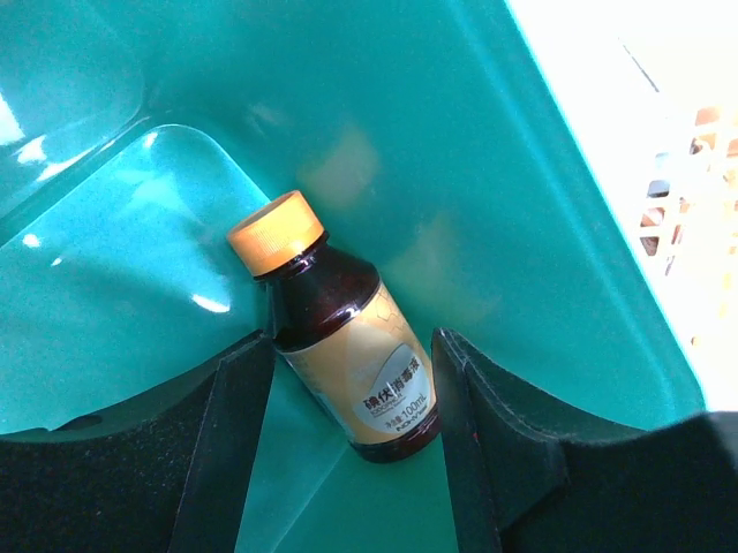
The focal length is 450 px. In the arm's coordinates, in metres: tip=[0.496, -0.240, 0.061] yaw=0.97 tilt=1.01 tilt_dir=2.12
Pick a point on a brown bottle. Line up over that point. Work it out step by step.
Brown bottle: pixel (334, 310)
Spot straight below the gripper: (351, 338)
Offset right in the picture ≈ -0.009 m
Offset up in the picture ≈ 0.010 m
Picture right, in the arm's axes = (cos(yaw), sin(yaw)) = (cos(0.97), sin(0.97)) = (0.565, 0.825)
Picture up, in the arm's axes = (-sin(yaw), cos(yaw)) = (-0.825, 0.565)
Move = offset right × picture right + offset up × picture up = -0.009 × (0.565, 0.825) + 0.010 × (-0.825, 0.565) = (-0.013, -0.002) m
Goal = tip + move = (0.496, -0.240) + (-0.013, -0.002) = (0.483, -0.242) m
Distance to move = √((-0.013)² + (-0.002)²) = 0.013 m
Already lined up (within 0.02 m)? 0.013 < 0.02, so yes
